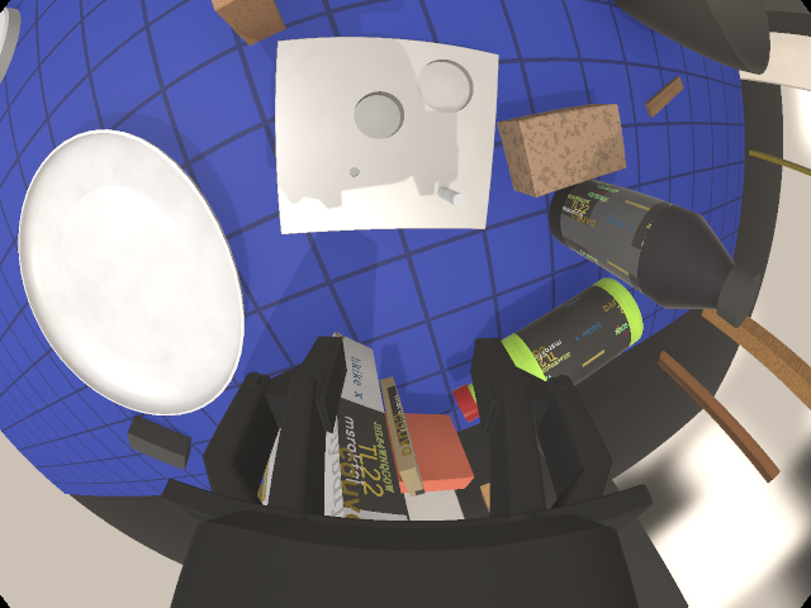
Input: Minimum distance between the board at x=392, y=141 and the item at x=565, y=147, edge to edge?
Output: 0.7 cm
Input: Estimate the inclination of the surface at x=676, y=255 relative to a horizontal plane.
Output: 61 degrees
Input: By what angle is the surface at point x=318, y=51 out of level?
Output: 0 degrees
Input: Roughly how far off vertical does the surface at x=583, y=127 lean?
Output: 90 degrees
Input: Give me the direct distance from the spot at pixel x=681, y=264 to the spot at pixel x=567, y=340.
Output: 11.0 cm
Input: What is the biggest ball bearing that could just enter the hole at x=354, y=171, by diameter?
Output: 0.5 cm
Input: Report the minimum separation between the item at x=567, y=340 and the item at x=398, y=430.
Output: 4.3 cm
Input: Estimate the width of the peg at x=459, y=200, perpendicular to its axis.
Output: 0.7 cm
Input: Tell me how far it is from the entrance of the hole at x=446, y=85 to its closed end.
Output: 0.6 cm
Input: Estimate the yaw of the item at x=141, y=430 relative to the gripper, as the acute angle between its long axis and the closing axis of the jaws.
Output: 30 degrees
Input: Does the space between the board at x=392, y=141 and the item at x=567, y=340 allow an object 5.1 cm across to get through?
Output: yes
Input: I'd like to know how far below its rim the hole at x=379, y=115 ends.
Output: 1.3 cm
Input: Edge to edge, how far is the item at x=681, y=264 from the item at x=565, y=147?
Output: 0.5 cm
